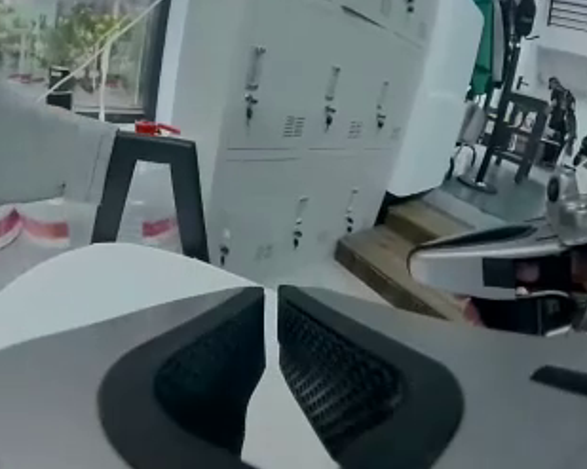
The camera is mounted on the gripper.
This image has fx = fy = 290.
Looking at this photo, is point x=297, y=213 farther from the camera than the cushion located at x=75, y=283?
Yes.
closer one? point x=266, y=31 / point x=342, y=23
Point x=266, y=31.
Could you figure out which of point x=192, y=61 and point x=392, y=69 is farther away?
Point x=392, y=69.
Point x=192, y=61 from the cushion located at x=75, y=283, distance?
744 millimetres.
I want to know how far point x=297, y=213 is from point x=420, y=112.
759 millimetres.
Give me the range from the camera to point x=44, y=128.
269 millimetres.
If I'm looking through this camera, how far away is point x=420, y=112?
1193 millimetres.
